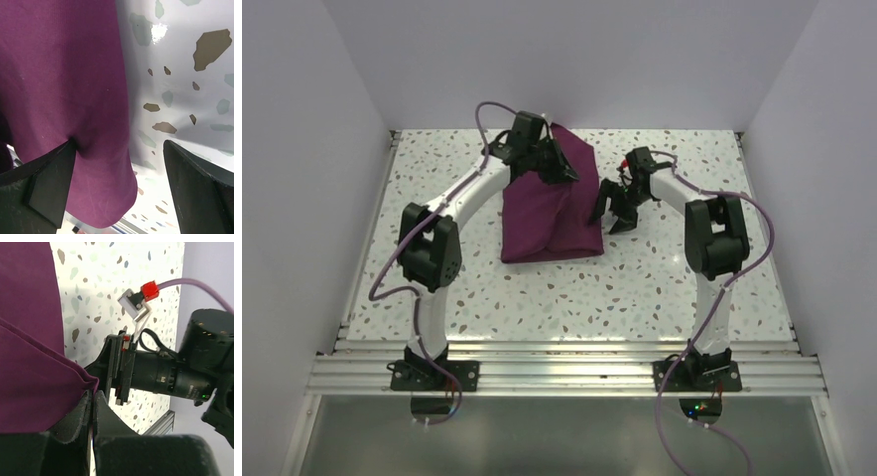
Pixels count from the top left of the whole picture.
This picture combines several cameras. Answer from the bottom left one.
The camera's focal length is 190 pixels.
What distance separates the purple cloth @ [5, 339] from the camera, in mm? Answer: Close to 207 millimetres.
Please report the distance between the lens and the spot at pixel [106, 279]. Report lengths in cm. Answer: I'd estimate 35.8 centimetres.
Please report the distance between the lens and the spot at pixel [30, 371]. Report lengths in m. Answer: 0.222 metres, roughly.
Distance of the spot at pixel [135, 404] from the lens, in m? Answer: I'd say 0.545 metres.
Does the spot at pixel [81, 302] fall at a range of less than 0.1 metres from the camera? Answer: Nope.
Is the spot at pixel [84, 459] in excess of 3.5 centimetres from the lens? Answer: Yep.
